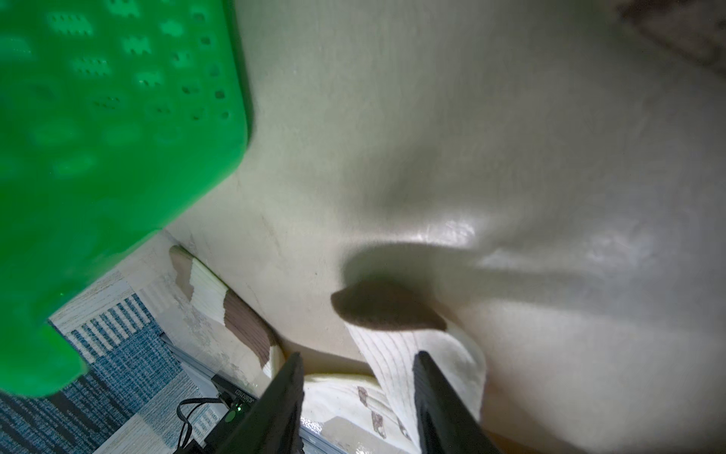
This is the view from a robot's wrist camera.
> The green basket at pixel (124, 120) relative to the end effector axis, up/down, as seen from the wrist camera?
Up 8.1 centimeters
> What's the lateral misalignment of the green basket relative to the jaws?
Left 6.4 centimeters
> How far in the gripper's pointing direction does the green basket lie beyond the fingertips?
Roughly 1.0 centimeters
